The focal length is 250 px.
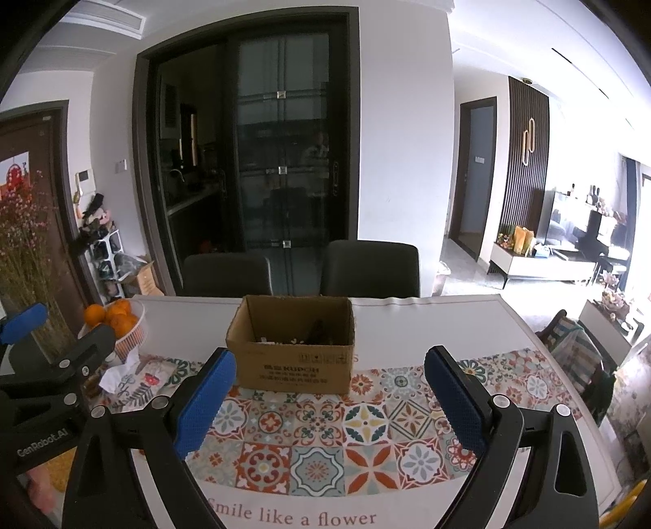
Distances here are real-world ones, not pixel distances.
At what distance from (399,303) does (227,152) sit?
1.397 m

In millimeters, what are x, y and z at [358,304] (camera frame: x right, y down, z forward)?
(91, 76, 779)

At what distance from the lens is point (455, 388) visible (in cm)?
8.3

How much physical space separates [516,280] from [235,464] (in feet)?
9.694

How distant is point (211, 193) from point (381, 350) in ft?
8.971

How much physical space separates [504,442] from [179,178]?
3381 millimetres

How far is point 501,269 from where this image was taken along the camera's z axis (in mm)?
2243

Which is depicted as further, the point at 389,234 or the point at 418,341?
the point at 389,234

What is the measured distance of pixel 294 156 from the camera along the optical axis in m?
1.429

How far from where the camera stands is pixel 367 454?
1.193ft

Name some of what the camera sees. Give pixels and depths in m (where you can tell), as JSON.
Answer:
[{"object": "crumpled white tissue", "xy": [118, 372]}, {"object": "cardboard box", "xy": [291, 346], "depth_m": 0.411}, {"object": "patterned runner", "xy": [358, 427], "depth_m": 0.415}]

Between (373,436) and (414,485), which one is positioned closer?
(414,485)

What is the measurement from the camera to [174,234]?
191.1cm

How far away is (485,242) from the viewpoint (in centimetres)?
260.3

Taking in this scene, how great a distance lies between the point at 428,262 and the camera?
66.04 inches

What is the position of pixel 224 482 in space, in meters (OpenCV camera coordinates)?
(-0.179, 0.348, 0.297)

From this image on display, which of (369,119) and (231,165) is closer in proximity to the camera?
(369,119)

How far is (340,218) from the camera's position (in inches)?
63.83
